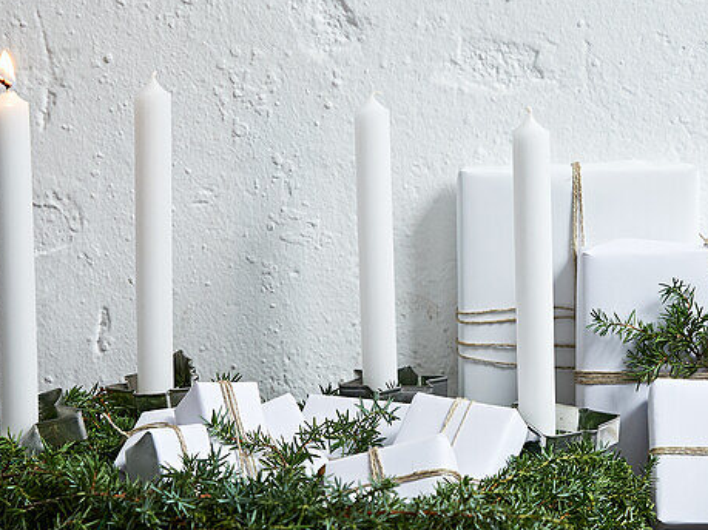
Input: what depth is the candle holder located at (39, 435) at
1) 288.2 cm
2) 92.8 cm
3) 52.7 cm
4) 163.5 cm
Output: 2)
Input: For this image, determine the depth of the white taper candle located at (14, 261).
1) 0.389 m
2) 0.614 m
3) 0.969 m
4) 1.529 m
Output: 3)
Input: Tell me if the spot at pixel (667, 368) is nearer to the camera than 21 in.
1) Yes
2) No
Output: 2)
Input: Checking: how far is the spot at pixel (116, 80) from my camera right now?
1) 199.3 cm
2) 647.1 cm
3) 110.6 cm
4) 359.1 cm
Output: 3)
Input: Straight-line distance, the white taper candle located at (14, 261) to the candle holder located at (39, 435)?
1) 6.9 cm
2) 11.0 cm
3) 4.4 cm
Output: 2)
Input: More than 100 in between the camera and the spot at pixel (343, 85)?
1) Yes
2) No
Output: 2)
